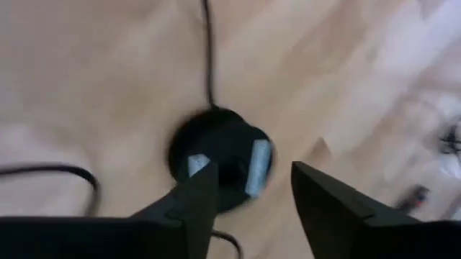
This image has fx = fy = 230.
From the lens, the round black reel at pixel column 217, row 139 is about 16 cm away.
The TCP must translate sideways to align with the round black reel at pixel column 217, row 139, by 2 cm left.
